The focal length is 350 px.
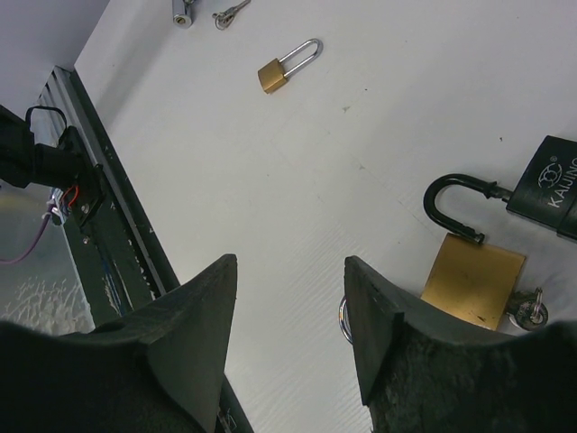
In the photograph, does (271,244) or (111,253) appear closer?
(271,244)

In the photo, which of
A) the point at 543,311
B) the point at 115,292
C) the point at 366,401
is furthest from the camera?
the point at 115,292

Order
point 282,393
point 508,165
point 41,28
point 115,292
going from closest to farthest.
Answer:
point 508,165, point 282,393, point 115,292, point 41,28

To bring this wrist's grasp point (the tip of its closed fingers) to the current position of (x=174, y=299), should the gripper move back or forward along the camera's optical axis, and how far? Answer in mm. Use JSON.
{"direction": "back", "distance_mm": 53}

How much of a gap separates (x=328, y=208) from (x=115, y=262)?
13.01 inches

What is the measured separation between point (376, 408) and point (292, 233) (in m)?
0.247

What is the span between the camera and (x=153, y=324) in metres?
0.078

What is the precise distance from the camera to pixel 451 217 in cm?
26.0

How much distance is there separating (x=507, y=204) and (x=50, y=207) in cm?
68.4

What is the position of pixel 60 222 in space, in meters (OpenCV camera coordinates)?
(-0.391, 0.003, 0.592)

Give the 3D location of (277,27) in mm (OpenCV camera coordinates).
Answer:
(-16, -216, 392)

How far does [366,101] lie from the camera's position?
0.316 meters

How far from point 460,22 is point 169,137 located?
35.7cm

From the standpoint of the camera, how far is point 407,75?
298 mm

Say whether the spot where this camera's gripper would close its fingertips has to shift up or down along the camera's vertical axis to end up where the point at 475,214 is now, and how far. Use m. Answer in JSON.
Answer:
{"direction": "up", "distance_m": 0.023}

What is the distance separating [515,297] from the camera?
0.730 ft

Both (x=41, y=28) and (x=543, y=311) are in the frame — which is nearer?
(x=543, y=311)

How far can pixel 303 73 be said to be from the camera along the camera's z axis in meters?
0.361

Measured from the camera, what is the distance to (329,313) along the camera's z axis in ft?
0.991

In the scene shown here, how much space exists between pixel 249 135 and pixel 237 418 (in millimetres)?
288

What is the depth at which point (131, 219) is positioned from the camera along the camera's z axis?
0.501 metres

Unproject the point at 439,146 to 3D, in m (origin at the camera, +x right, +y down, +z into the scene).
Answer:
(0.115, -0.058, 0.274)

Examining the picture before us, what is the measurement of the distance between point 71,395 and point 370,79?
0.326 meters

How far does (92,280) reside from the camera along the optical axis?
0.505 m

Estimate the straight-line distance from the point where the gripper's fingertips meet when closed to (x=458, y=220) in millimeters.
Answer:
164

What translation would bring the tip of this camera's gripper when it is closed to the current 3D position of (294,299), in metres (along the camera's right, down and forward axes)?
(0.003, 0.054, 0.174)
